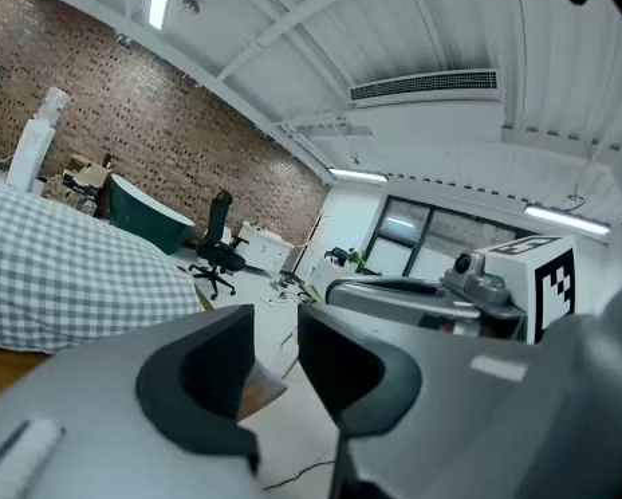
**distance camera the surface at 319,130
Answer in m. A rough figure will do. Digits only.**
3.4

**Please determine how far apart the surface at 460,211 and the surface at 319,130 are. Answer in m. A rough figure will do. Digits only.**
3.3

**How far into the scene is the surface at 351,215, counting from the camera, in m? A rough figure will do. Digits only.**
5.1

**Between the surface at 460,211 and the surface at 164,99, what's closest to the camera?**
surface at 164,99

**What's the 3D distance the surface at 176,28 to the surface at 164,99, in m? A rough figure will do. Digits only.**
1.2

**Along the viewing direction, how far away is the surface at 254,197, in m? A rough figure will do. Digits only.**
3.8

**Between the surface at 254,197 and the surface at 351,215, how far is it, in m? A rough figure will do. Digits only.**
2.5

**How far away does the surface at 176,28 sit from the point where this was shot, in m? A rough figure will do. Digits only.**
1.4

